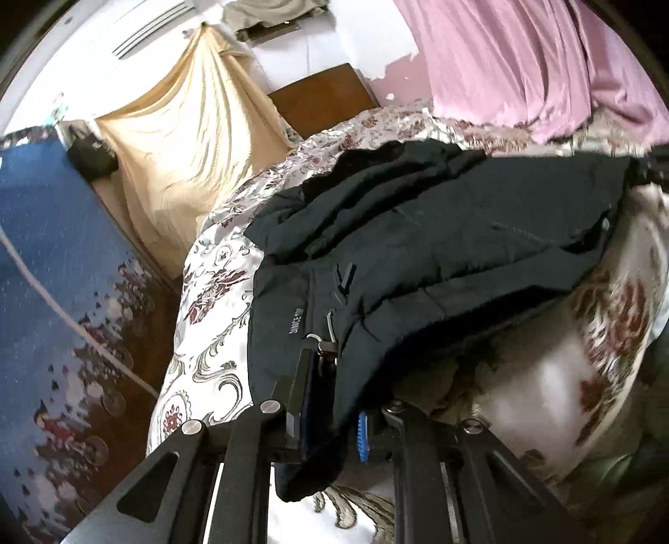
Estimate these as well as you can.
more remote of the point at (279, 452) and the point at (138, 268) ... the point at (138, 268)
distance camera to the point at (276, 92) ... 56.2 inches
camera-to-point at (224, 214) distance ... 32.3 inches
